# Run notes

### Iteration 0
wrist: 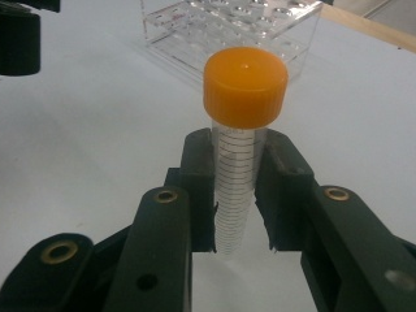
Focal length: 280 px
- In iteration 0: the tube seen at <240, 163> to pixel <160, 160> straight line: 146 millimeters
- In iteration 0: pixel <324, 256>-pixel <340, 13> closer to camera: pixel <324, 256>

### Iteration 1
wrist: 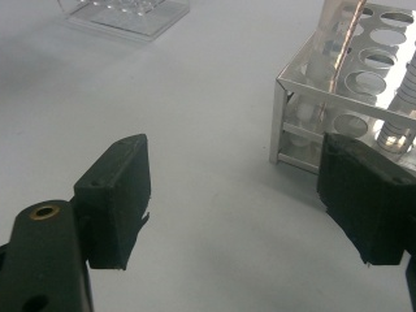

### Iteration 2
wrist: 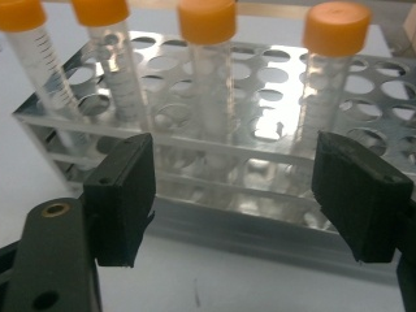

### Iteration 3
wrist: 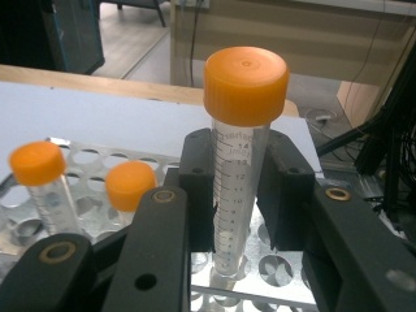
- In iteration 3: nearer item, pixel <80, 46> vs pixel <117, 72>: pixel <80, 46>
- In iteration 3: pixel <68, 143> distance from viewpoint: 226 millimeters

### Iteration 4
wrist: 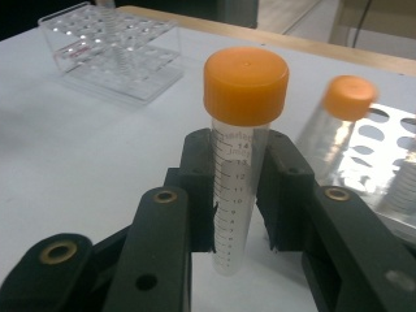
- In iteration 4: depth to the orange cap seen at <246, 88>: 55 millimeters
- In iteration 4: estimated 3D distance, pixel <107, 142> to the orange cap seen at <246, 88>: 264 millimeters
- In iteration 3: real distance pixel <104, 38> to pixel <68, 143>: 2902 millimeters
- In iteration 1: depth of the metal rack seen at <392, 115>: 126 millimeters
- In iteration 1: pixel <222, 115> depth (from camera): 239 millimeters
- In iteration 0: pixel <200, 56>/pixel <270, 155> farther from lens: pixel <200, 56>
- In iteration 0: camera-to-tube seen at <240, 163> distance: 75 millimeters
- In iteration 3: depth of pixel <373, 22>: 1308 millimeters
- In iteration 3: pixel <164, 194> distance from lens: 74 millimeters
